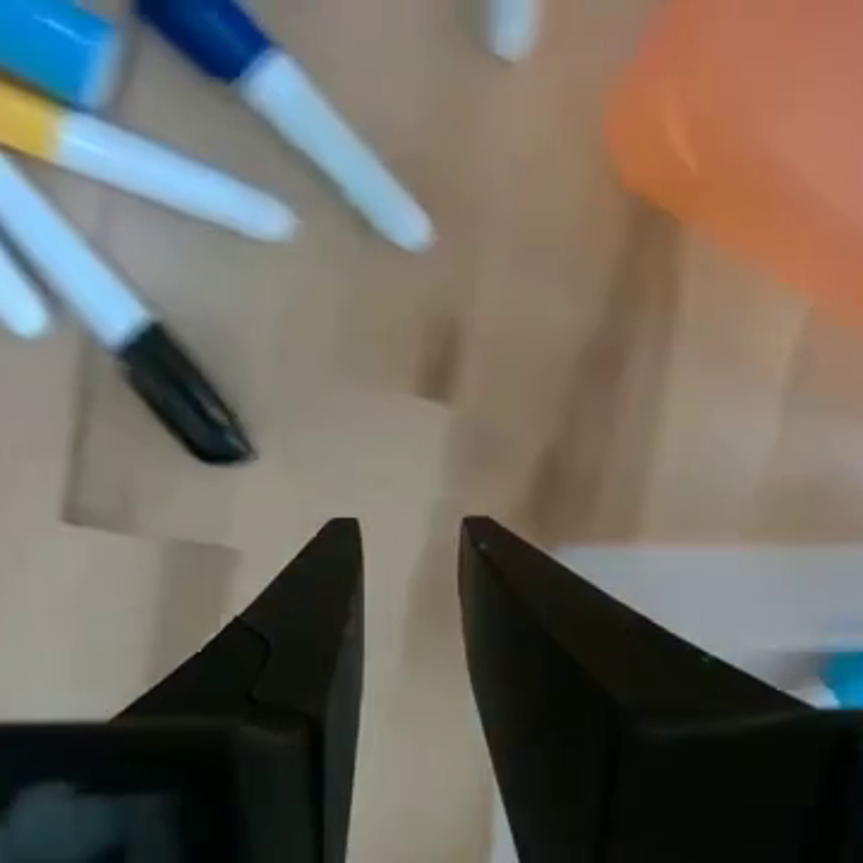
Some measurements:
Prompt: After rotating this photo by 180 degrees, is the purple-capped white marker at column 341, row 152 to the right or left of the blue cap at column 37, row 37?
A: left
B: right
Response: A

Prompt: Splitting the picture with one vertical line so the purple-capped white marker at column 341, row 152 and the blue cap at column 37, row 37 land on different sides, which side gets the purple-capped white marker at column 341, row 152: left or right?
A: left
B: right
Response: B

